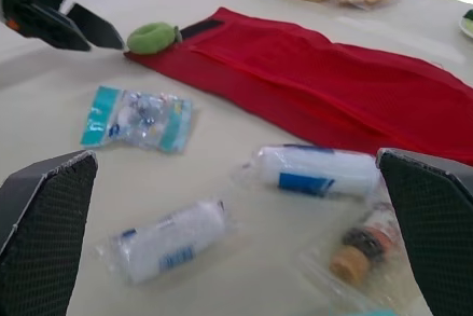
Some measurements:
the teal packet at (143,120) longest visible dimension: 3.5in
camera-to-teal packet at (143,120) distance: 14.7in
